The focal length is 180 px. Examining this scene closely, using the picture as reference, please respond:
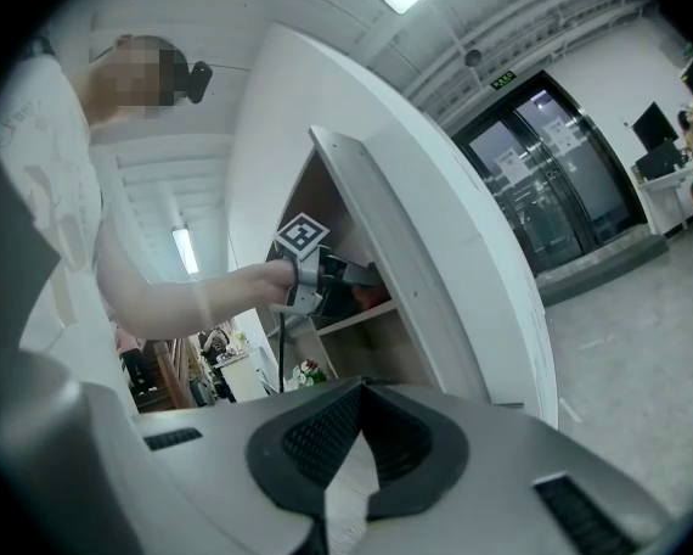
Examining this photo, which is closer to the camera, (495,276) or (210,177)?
(495,276)

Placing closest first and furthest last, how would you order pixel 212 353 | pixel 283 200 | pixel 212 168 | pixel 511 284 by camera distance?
pixel 511 284 → pixel 283 200 → pixel 212 168 → pixel 212 353

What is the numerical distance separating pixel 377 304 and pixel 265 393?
197.6 cm

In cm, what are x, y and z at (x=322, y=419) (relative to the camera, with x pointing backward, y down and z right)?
(-6.7, 6.1, -1.1)

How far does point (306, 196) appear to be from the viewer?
0.38 m

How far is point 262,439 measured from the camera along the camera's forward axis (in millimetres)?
46

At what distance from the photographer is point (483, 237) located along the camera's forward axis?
22.8 cm

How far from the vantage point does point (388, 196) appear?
0.30 metres

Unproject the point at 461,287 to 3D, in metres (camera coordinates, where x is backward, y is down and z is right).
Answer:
(-0.268, 0.016, 0.188)

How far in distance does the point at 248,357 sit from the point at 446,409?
2.09 meters

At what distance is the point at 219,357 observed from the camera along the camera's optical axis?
6.526ft

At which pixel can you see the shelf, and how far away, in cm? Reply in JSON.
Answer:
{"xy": [375, 257], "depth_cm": 22.7}

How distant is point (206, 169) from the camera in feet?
5.13

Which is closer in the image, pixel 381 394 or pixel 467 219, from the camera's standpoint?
pixel 381 394

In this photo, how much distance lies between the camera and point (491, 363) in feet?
0.79

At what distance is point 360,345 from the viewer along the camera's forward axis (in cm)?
45.7

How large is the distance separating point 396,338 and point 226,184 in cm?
232.5

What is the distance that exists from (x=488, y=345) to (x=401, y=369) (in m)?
0.23
